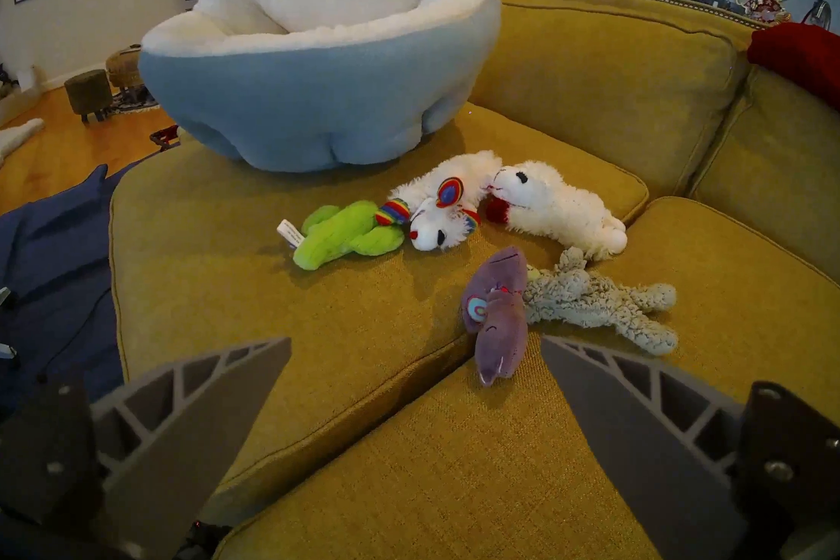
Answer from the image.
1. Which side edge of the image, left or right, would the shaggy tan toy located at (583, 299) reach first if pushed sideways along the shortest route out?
Right
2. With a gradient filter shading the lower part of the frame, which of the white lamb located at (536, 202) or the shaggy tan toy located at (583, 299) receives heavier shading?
The shaggy tan toy
